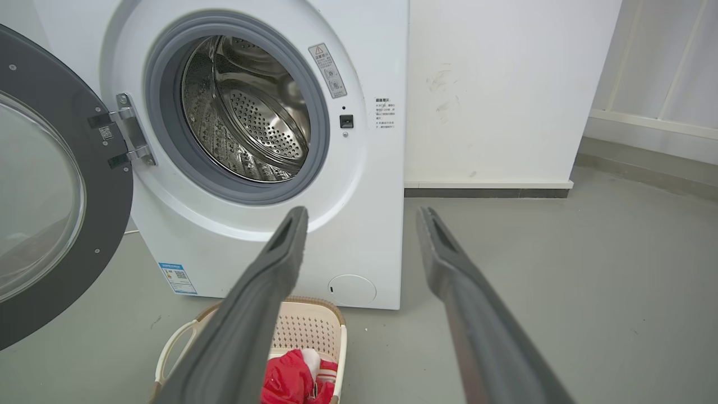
I'm wondering how far the washing machine door @ (50, 191) is from the cream perforated laundry basket @ (314, 325). (Unit: meters)
0.504

The cream perforated laundry basket @ (314, 325) is how far from the camera in meters?
0.582

In this picture, how far from the camera is the washing machine door @ (50, 191) in meters?
0.411

Tell me the distance between the camera and the point at (170, 119). (Unit: meters)
0.533

Estimate depth: the point at (93, 118). (Unit: meters)
0.451

Based on this photo, what's the distance between the point at (370, 375) and the point at (93, 118) in meters?
0.698

How far off is the point at (370, 375) from whoever took this picture in meters?
0.575

Is the point at (282, 119) less than 1.5m away from where the picture was taken?
Yes.

